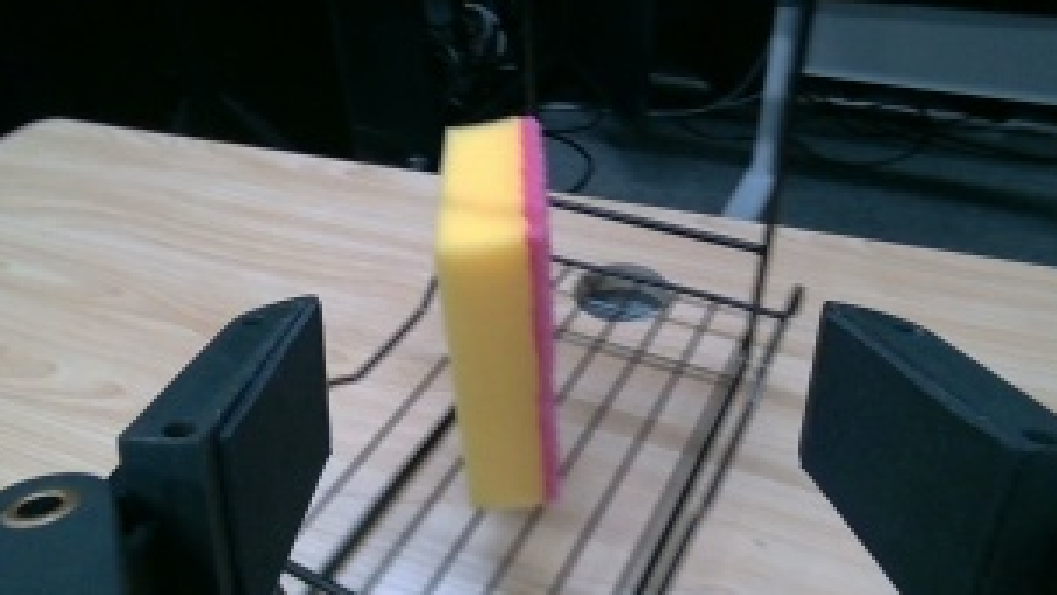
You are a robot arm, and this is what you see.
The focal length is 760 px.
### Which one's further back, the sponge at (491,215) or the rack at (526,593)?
The rack, by depth.

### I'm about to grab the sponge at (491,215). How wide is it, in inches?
About 1.1 in, judging by the image.

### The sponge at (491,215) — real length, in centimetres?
I'd put the sponge at (491,215) at 12.4 cm.

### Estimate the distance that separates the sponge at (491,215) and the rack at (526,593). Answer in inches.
Roughly 5.7 in in a straight line.

